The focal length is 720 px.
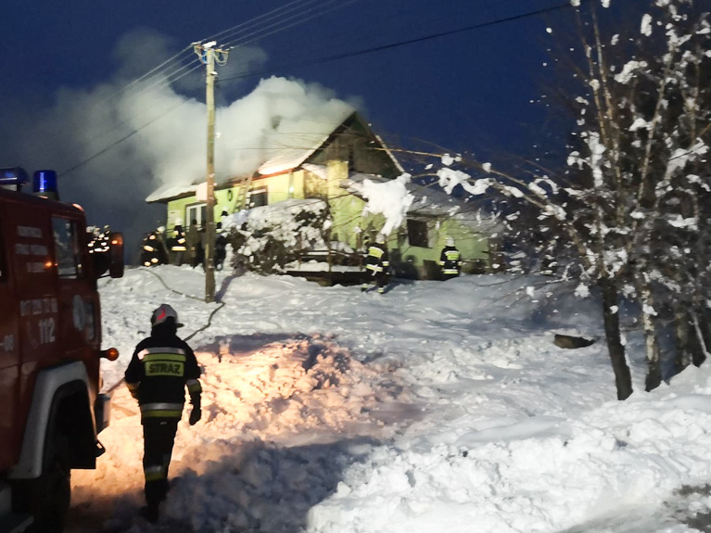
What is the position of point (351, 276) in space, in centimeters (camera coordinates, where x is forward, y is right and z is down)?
(2163, -11, 30)

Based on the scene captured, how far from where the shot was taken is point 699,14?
7701 millimetres

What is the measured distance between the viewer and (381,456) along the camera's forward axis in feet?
22.5

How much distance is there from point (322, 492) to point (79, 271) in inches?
104

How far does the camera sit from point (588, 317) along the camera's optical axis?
16012 mm

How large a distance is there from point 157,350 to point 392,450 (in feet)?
8.49

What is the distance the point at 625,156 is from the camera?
300 inches

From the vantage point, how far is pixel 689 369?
7974mm

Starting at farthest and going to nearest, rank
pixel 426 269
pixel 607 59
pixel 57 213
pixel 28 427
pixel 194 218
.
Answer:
pixel 194 218 > pixel 426 269 > pixel 607 59 > pixel 57 213 > pixel 28 427

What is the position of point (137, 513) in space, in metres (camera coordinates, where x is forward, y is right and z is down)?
(5.80, -1.74, 1.97)

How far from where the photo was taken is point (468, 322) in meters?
16.6

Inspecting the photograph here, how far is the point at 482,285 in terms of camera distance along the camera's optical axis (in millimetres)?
17676

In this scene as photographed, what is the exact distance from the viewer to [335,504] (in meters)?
5.60

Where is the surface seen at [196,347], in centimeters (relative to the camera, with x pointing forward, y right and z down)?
(1347, -296, 150)

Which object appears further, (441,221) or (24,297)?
(441,221)

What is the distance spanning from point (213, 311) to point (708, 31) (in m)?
12.1

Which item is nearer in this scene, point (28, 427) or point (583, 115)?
point (28, 427)

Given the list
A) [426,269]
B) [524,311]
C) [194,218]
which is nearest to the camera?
[524,311]

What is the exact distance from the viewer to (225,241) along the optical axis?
22672 millimetres

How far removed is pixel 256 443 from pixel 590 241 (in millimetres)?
4099

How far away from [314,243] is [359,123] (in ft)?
31.9

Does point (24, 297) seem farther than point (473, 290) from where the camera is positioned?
No

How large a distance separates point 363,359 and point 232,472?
5.95 m
